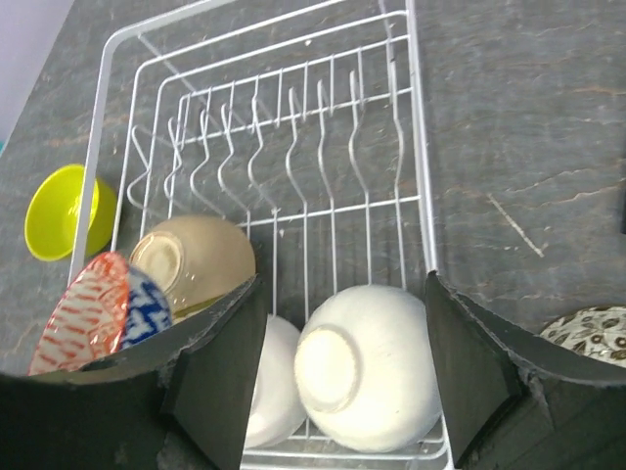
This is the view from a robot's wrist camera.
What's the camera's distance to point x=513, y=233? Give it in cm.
That's 33.7 centimeters.
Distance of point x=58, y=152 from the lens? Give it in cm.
62.0 centimeters, roughly.
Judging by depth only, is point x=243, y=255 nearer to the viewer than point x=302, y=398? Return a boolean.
False
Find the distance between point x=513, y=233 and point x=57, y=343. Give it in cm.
My estimate is 34.6 centimeters.
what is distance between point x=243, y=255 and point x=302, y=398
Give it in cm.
Approximately 15.0 centimeters.
